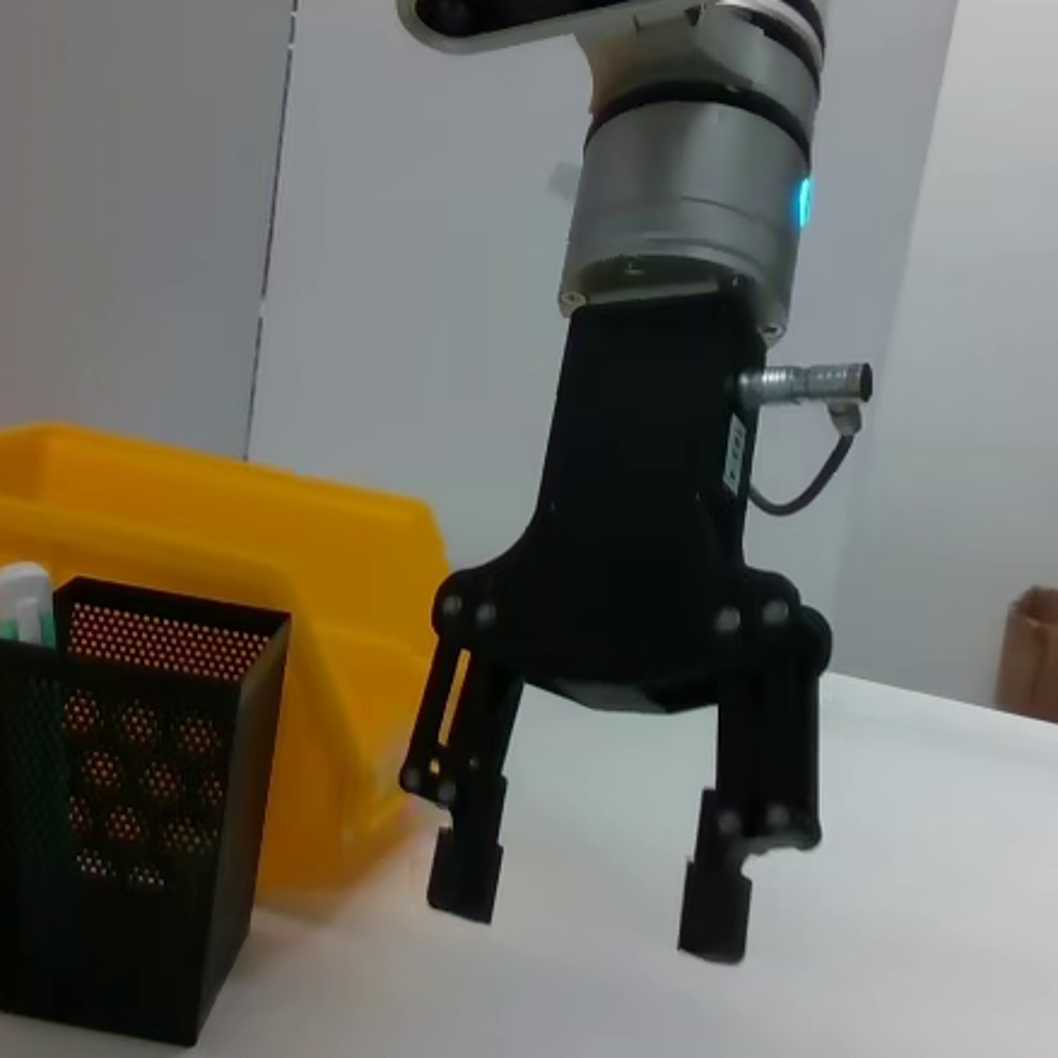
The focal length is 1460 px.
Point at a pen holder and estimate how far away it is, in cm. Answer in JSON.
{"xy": [124, 827], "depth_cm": 40.5}
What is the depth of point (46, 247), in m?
0.746
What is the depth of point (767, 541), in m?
0.928
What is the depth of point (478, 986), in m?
0.471
